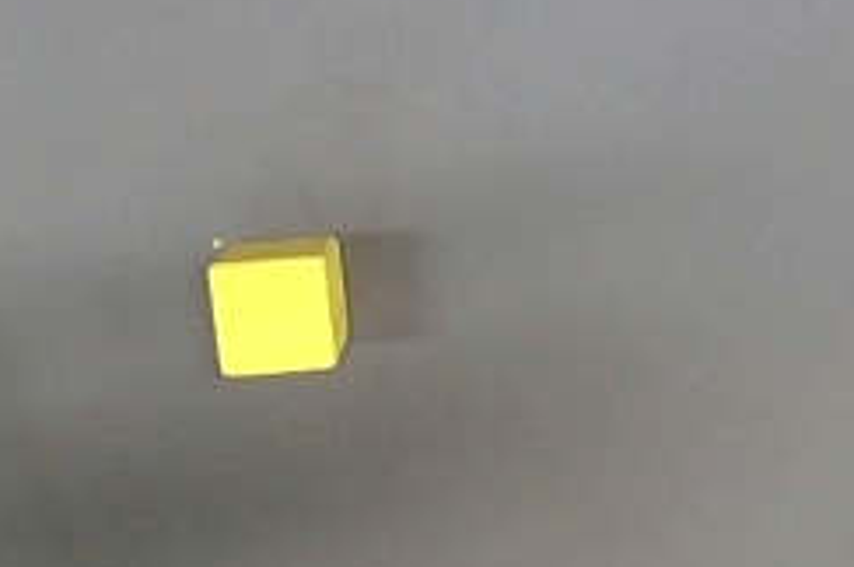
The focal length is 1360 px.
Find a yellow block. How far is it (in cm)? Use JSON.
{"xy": [274, 292], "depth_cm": 55.7}
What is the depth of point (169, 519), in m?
0.636
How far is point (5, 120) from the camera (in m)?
0.601
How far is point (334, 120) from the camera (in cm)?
60.0
